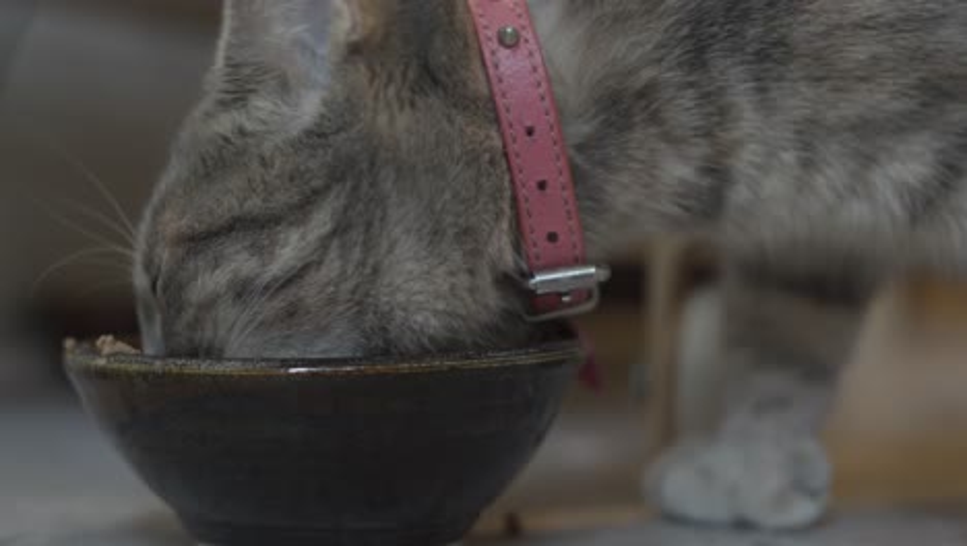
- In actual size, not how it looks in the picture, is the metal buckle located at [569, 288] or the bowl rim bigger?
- The bowl rim.
